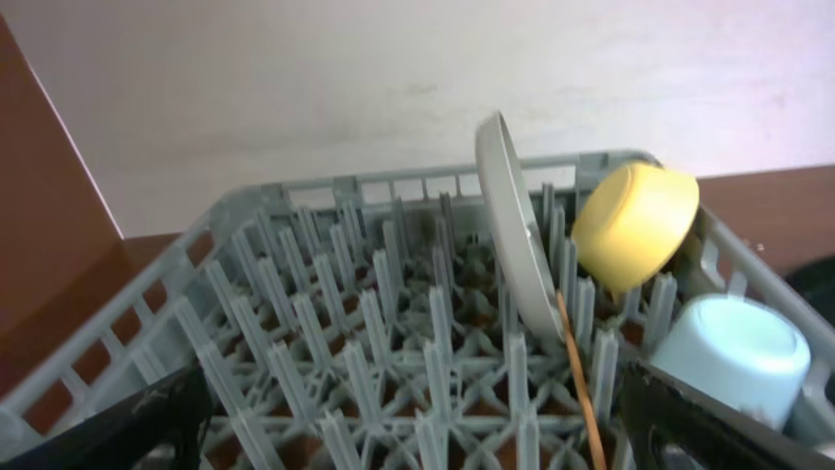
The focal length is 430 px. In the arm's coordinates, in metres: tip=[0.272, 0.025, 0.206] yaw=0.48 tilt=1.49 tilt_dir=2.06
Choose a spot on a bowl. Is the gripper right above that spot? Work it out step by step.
Bowl: pixel (637, 225)
Spot straight below the gripper: below the image
Offset right in the image ≈ 0.157 m
Offset up in the image ≈ 0.223 m
Image right, in the arm's axes = (cos(yaw), sin(yaw)) = (cos(0.48), sin(0.48)) = (0.887, 0.462)
Image up, in the arm's axes = (-sin(yaw), cos(yaw)) = (-0.462, 0.887)
Move = offset right · image right + offset up · image up = 0.157 · (0.887, 0.462) + 0.223 · (-0.462, 0.887) = (0.036, 0.270) m
Goal = tip + move = (0.272, 0.025) + (0.036, 0.270) = (0.308, 0.295) m
Distance to move = √(0.036² + 0.270²) = 0.272 m
Lined up (within 0.02 m)? 0.272 ≥ 0.02, so no
